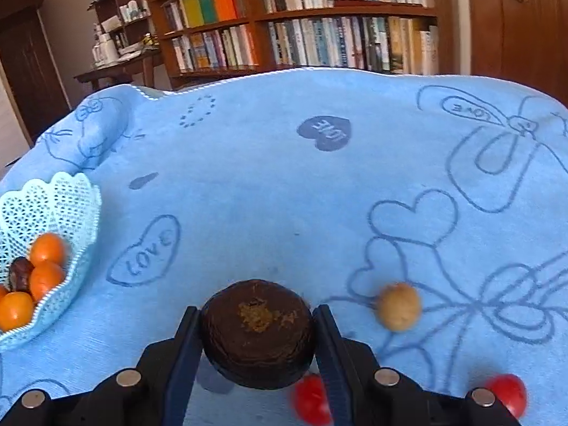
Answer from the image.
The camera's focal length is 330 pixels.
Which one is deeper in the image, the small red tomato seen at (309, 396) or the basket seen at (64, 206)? That's the basket.
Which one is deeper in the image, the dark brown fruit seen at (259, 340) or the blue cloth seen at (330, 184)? That's the blue cloth.
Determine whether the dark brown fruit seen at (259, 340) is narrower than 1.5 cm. no
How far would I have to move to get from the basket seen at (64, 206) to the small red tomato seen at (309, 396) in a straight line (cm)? About 30.2 cm apart.
